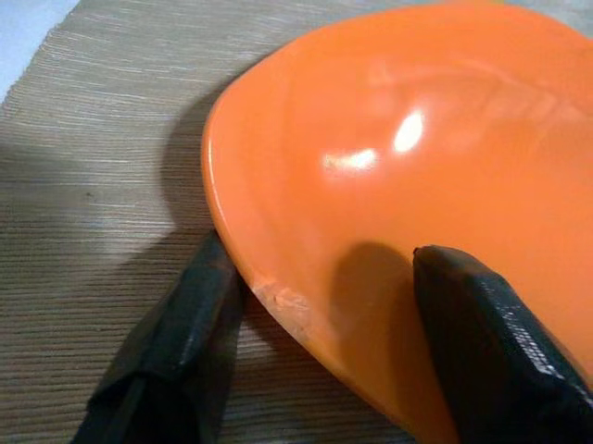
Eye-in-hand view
How far away does the surface at (246, 256) sit from the point where this was shot, in centimetres? Tell me briefly. Answer: The depth is 9cm.
depth from camera for the surface at (128, 138)
I need it in centimetres. Tell me briefly. Answer: About 13cm.
What's the distance to the surface at (238, 48) from the camera position, in centimetres? Tell me briefly. Answer: 17cm from the camera.
Which of the surface at (90, 84) or the surface at (321, 169) is the shorter distance from the camera? Tell me briefly. Answer: The surface at (321, 169), it seems.
which of the surface at (258, 387) and the surface at (86, 101) does the camera see from farther away
Tell me briefly. Answer: The surface at (86, 101), by depth.
